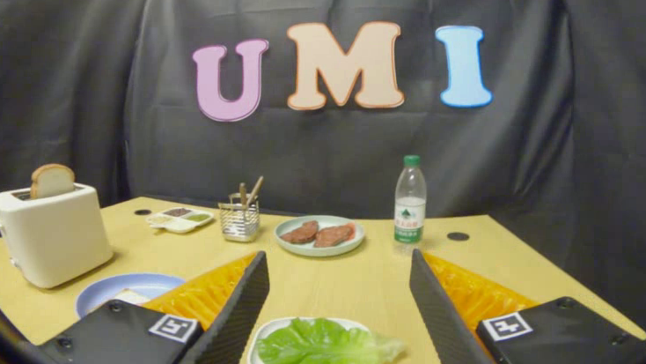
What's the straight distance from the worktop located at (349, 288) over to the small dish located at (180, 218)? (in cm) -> 54.3
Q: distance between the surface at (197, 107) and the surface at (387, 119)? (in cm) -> 68.3
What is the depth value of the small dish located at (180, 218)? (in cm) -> 76.3
